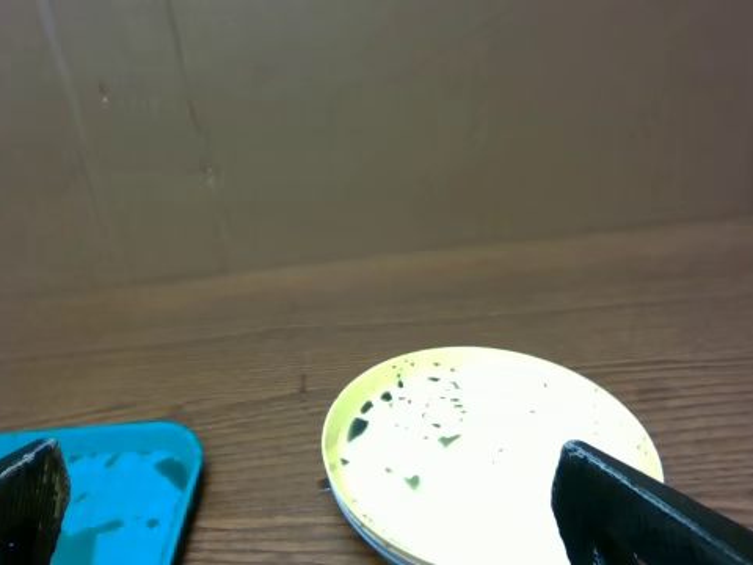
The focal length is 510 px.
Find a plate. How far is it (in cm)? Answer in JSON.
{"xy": [454, 421], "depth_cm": 33.8}
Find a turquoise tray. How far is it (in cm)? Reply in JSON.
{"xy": [132, 462], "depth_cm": 36.2}
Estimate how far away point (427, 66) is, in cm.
53.3
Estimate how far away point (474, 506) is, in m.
0.28
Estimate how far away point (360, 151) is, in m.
0.58
